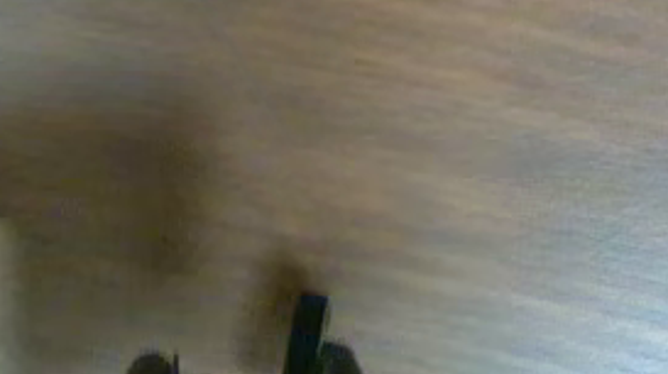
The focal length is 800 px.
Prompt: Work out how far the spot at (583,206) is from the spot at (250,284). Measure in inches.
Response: 1.6 in

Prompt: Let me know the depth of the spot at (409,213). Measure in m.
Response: 0.102 m

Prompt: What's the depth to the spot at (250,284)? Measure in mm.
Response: 105 mm

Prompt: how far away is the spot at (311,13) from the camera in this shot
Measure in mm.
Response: 97 mm

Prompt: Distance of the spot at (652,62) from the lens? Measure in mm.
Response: 98 mm

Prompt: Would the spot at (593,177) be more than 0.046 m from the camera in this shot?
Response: yep

